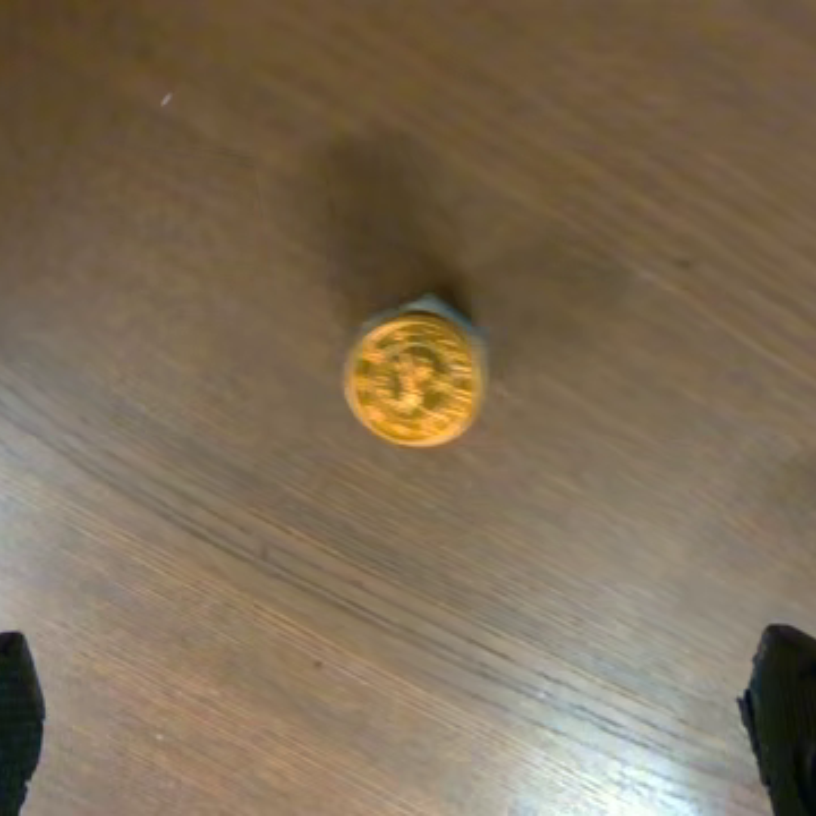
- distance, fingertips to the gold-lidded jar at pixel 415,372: 13.4 centimeters.
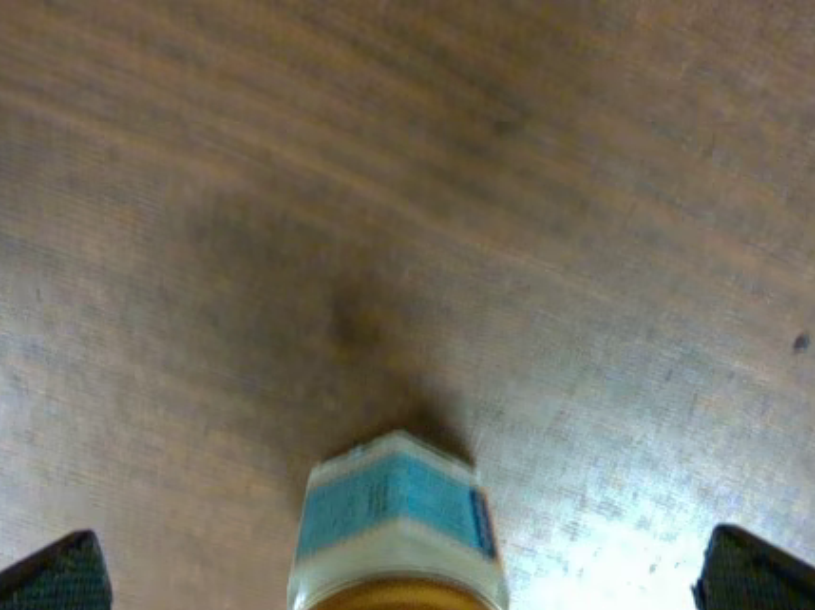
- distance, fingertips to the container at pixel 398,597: 0.6 centimeters.
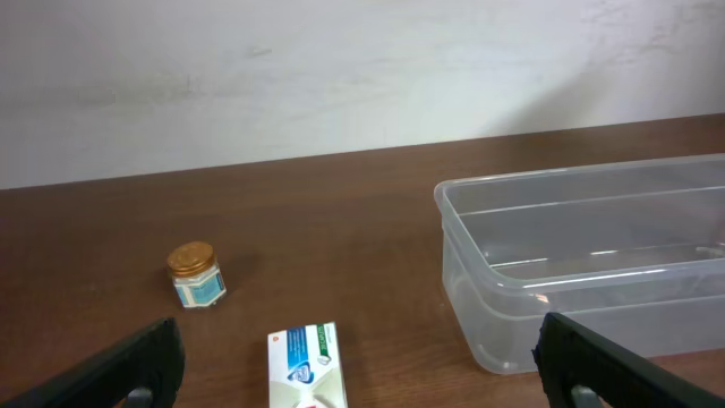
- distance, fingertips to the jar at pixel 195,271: 26.7 centimeters.
